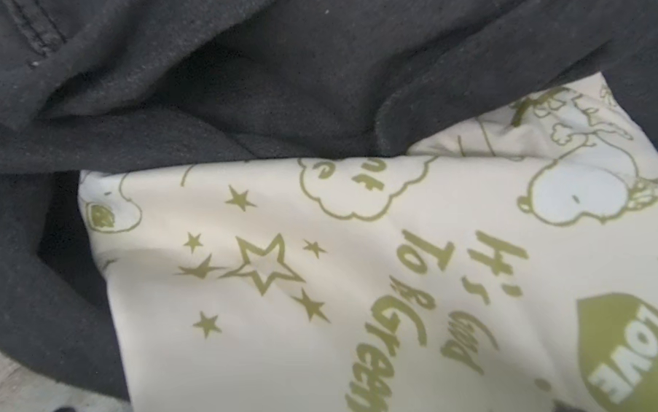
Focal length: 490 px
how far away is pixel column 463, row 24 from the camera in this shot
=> I'd say 14.2 centimetres.
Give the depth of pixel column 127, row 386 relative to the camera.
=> That's 13.5 centimetres.
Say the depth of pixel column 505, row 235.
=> Approximately 12.7 centimetres.
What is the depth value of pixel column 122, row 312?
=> About 13.2 centimetres from the camera.
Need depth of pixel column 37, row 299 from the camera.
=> Approximately 13.5 centimetres.
